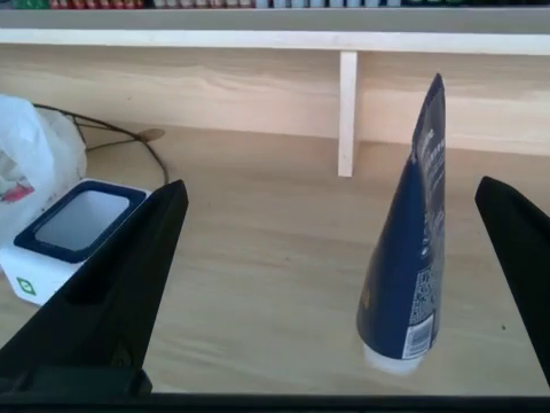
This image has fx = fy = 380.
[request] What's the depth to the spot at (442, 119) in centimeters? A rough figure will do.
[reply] 17
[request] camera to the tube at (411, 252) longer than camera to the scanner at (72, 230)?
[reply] No
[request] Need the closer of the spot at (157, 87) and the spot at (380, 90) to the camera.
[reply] spot at (380, 90)
